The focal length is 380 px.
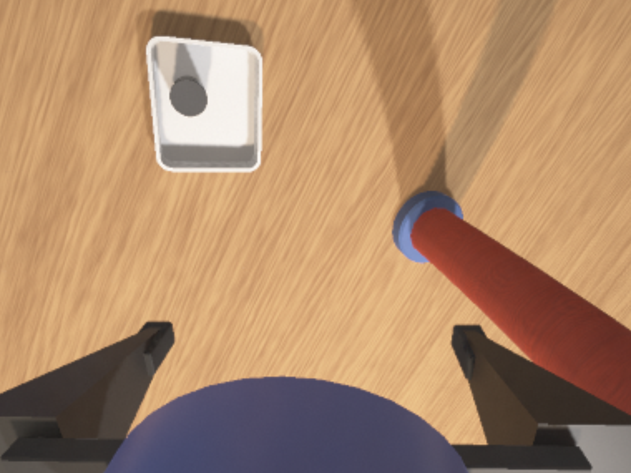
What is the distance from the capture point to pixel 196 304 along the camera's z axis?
426 millimetres

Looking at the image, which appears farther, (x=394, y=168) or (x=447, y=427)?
(x=447, y=427)

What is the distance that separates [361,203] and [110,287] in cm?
27.6

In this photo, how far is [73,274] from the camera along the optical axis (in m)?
0.375

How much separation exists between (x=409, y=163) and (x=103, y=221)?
0.319 m

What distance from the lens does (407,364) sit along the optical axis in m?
0.573

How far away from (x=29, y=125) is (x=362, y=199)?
310 millimetres

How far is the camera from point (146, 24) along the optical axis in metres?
0.307

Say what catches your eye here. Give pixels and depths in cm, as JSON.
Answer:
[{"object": "tray", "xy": [225, 113], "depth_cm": 34.8}, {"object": "cylinder", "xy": [188, 97], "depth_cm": 29.3}]

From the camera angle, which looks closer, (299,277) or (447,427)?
(299,277)

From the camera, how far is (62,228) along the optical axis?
354mm

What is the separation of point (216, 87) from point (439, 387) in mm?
559

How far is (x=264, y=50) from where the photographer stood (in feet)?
1.109

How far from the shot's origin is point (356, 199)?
1.403 feet

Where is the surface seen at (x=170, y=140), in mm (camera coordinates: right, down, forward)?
(-129, -86, 345)

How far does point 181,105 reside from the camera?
0.294 m

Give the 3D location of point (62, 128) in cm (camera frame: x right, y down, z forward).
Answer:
(-20.8, -8.9, 32.2)
